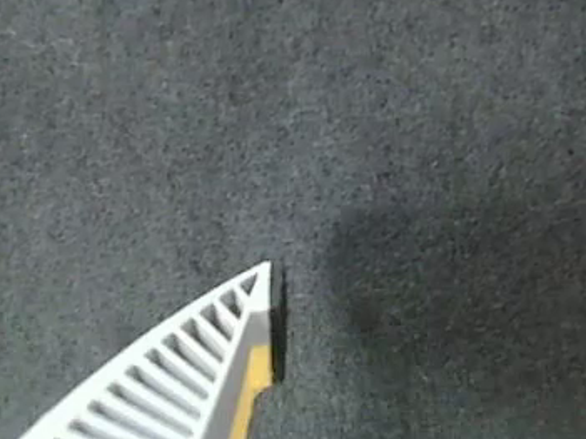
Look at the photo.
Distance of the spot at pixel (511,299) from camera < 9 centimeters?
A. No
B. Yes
A. No
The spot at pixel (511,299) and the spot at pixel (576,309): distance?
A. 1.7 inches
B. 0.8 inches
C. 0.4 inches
C. 0.4 inches
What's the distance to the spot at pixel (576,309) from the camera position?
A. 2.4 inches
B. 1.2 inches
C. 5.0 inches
C. 5.0 inches
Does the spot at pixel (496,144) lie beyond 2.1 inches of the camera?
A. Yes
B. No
A. Yes
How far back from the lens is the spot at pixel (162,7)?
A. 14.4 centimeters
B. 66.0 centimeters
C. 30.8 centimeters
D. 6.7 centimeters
A. 14.4 centimeters
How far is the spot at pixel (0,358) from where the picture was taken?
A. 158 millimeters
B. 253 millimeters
A. 158 millimeters
